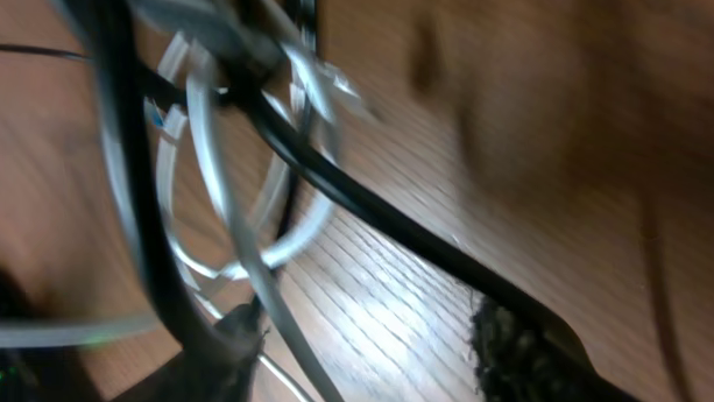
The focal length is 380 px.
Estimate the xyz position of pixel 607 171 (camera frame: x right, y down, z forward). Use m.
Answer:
(0.087, -0.010, 0.130)

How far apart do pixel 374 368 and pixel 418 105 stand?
4.85 inches

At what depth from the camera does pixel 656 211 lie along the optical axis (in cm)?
12.5

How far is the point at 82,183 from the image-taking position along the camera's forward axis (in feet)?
0.896

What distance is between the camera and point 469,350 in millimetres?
158

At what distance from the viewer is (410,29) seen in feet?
0.510

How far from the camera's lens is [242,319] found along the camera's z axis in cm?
8.1

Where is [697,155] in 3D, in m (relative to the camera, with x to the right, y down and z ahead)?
(0.109, -0.014, 0.119)

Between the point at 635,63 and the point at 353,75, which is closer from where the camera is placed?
the point at 635,63

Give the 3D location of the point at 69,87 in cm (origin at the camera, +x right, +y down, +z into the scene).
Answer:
(-20.6, -8.1, 26.8)

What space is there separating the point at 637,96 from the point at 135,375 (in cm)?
33.1

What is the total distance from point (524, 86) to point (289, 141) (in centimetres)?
10.3

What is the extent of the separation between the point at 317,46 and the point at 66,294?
0.941 ft

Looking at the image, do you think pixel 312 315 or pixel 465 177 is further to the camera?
pixel 312 315

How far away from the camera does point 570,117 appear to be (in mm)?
134

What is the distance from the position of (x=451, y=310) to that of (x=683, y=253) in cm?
8.2

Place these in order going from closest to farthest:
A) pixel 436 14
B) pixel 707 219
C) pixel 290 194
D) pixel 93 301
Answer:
pixel 707 219
pixel 436 14
pixel 290 194
pixel 93 301

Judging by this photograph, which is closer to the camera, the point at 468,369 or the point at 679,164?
the point at 679,164

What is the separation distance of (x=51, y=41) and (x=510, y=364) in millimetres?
352

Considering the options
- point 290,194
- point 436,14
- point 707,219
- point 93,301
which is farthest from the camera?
point 93,301

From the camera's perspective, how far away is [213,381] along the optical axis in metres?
0.066

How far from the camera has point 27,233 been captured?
0.317 meters

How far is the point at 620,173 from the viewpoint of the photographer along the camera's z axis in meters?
0.129
